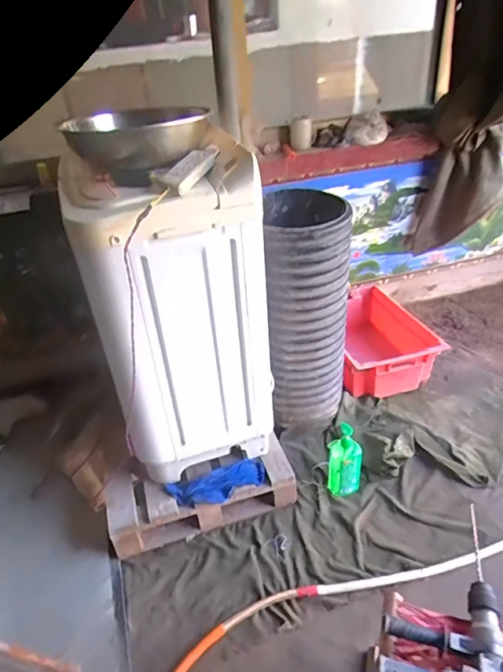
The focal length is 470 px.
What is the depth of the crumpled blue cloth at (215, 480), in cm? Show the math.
Opposite edges: (172, 497), (264, 466)
True size ≈ 29.1 cm
Apparent size = sqrt((264 - 172)^2 + (497 - 466)^2) = 97 px
Distance = focal length * true size / apparent size = 470 * 29.1 / 97 = 141.0 cm
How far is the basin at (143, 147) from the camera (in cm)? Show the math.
Opposite edges: (57, 126), (210, 115)
True size ≈ 38.3 cm
Apparent size = sqrt((210 - 57)^2 + (126 - 115)^2) = 153 px
Distance = focal length * true size / apparent size = 470 * 38.3 / 153 = 117.7 cm
